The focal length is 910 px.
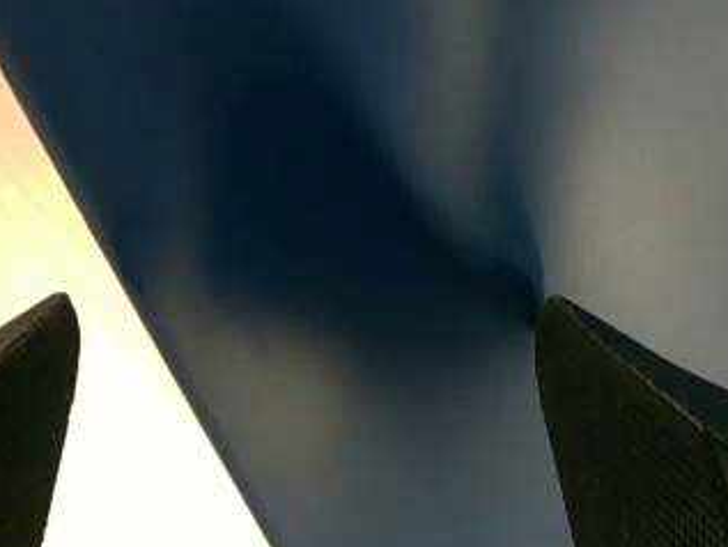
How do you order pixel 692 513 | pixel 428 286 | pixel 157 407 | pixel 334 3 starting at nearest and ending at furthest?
1. pixel 692 513
2. pixel 334 3
3. pixel 428 286
4. pixel 157 407

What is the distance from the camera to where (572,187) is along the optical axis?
0.15 meters

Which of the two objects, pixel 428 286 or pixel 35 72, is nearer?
pixel 35 72

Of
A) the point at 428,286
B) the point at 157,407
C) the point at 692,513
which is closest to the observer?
the point at 692,513

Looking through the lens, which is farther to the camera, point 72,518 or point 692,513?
point 72,518

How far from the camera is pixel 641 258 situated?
15.9 centimetres

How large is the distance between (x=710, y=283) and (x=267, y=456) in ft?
0.28

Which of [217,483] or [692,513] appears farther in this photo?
[217,483]

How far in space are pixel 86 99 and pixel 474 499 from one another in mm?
104

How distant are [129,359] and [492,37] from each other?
0.448 ft

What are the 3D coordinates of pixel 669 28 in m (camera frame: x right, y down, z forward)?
(0.048, -0.039, 0.142)

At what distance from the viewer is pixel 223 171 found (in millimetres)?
147

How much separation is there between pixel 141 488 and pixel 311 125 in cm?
14.5

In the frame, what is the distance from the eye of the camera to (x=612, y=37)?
0.467ft

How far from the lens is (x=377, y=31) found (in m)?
0.14

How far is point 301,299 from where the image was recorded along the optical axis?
0.518 feet

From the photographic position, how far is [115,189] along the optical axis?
0.15 metres

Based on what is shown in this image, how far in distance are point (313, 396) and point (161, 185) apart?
0.05 m

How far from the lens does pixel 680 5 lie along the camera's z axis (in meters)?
0.14

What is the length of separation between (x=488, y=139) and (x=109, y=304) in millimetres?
119

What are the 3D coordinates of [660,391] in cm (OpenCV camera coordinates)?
(3.3, 1.3, 10.2)

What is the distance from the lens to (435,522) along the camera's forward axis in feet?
0.59

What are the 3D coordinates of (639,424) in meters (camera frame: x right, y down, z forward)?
(0.031, 0.017, 0.104)
